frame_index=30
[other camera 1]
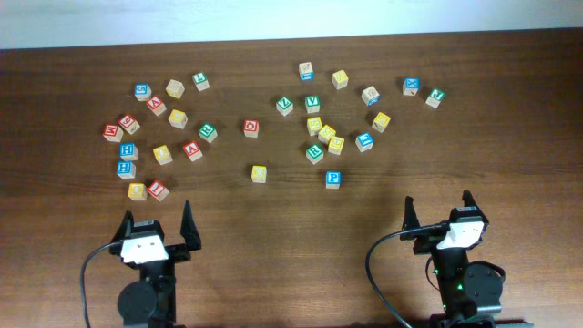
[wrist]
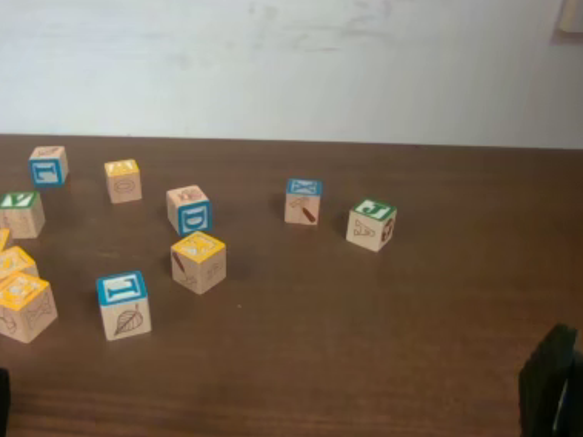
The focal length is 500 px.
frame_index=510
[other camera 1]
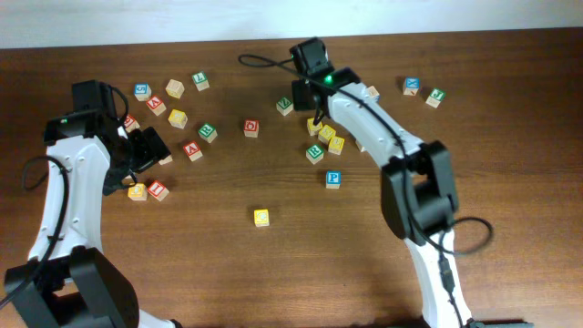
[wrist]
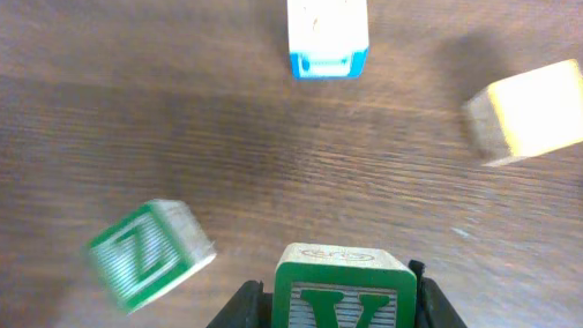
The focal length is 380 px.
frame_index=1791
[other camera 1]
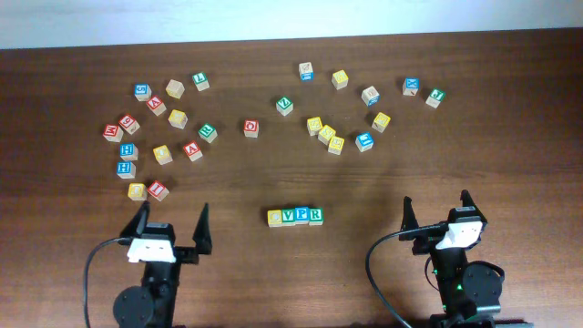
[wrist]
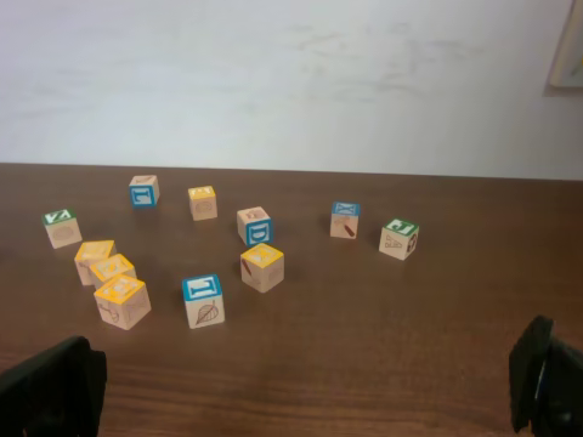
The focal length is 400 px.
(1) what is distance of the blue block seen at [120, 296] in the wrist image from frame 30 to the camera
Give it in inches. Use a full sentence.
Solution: Judging by eye, the blue block seen at [120, 296] in the wrist image from frame 30 is 12.5 inches from the camera.
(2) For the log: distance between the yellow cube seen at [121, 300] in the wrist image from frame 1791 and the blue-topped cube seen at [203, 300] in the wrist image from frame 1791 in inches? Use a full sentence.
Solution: A string stretched from the yellow cube seen at [121, 300] in the wrist image from frame 1791 to the blue-topped cube seen at [203, 300] in the wrist image from frame 1791 would measure 2.6 inches.
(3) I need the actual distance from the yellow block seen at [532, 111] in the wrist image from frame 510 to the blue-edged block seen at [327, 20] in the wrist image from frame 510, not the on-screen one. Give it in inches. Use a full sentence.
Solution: The Euclidean distance from the yellow block seen at [532, 111] in the wrist image from frame 510 to the blue-edged block seen at [327, 20] in the wrist image from frame 510 measures 3.3 inches.
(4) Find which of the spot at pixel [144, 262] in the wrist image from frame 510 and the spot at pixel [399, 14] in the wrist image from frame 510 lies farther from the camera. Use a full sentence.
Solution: When the spot at pixel [144, 262] in the wrist image from frame 510 and the spot at pixel [399, 14] in the wrist image from frame 510 are compared by camera distance, the farther is the spot at pixel [399, 14] in the wrist image from frame 510.
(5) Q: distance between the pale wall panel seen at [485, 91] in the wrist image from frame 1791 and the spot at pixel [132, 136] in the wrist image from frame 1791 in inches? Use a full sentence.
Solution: The direct distance between the pale wall panel seen at [485, 91] in the wrist image from frame 1791 and the spot at pixel [132, 136] in the wrist image from frame 1791 works out to 20.9 inches.
